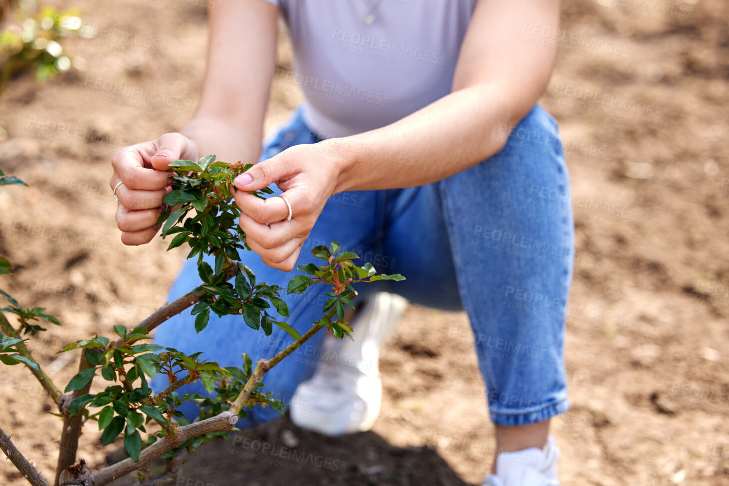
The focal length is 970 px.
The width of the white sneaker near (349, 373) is 3 inches.
